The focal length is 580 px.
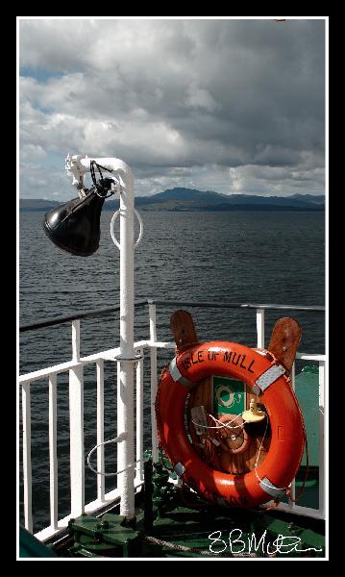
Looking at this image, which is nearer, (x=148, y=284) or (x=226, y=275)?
(x=148, y=284)

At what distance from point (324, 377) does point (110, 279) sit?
21.5 m

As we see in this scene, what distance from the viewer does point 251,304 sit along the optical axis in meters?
2.50

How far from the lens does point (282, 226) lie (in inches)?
2906

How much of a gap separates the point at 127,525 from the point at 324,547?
0.76 metres

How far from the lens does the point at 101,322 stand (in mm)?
15148

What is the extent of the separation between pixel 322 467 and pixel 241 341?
11302 mm

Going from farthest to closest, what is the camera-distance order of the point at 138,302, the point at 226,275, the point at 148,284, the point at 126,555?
the point at 226,275 > the point at 148,284 > the point at 138,302 > the point at 126,555

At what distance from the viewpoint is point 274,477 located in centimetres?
226

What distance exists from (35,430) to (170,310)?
8.91 metres

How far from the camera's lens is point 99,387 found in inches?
98.6

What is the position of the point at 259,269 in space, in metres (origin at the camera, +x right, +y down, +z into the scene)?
(4.45, -0.95, 29.69)

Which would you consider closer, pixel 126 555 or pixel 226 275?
pixel 126 555

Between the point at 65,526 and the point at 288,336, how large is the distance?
118cm

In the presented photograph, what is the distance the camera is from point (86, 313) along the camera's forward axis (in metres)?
2.38

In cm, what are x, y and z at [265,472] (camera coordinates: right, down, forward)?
(36, 72, 228)

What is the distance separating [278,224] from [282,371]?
78.9 meters

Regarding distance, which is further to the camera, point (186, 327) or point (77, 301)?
point (77, 301)

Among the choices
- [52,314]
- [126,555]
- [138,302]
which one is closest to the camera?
[126,555]

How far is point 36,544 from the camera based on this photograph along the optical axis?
1290 mm

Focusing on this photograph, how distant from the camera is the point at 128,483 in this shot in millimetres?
2334

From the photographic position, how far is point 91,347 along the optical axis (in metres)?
12.7

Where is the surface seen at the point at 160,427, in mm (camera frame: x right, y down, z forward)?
(-50, 603, 2537)
